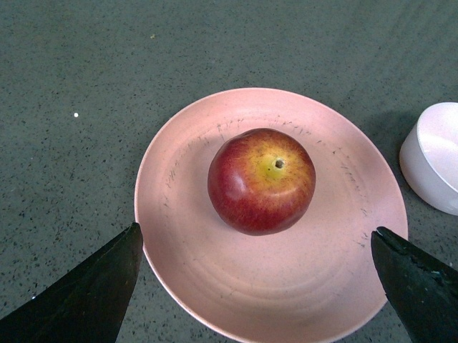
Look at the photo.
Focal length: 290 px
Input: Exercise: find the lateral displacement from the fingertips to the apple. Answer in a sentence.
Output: Relative to the jaws, the side-to-side position of the apple is 0.5 inches to the right.
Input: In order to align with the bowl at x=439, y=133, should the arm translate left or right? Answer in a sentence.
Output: To grasp the bowl at x=439, y=133, the jaws have to slide right.
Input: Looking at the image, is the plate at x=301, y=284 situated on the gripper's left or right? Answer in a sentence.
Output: Aligning the TCP with the plate requires a shift to the right.
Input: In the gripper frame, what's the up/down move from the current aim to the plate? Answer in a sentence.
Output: For the arm to point straight at the plate, its up/down shift in the gripper's own frame is 4.4 inches down.
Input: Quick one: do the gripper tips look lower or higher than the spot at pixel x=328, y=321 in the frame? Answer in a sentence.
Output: In the frame, the gripper tips appear higher than the spot at pixel x=328, y=321.
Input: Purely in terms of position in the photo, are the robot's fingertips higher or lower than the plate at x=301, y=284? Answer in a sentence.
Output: The robot's fingertips are higher in the photo.
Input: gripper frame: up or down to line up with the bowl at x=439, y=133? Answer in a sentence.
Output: In gripper coordinates, pointing straight at the bowl at x=439, y=133 requires the gripper to move down.
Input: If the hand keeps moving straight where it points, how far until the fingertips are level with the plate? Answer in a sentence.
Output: To be level with the plate, the gripper must still advance 2.7 inches.
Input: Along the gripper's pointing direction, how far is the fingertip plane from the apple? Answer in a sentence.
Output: The remaining forward travel before the fingers are even with the apple is 3.3 inches.
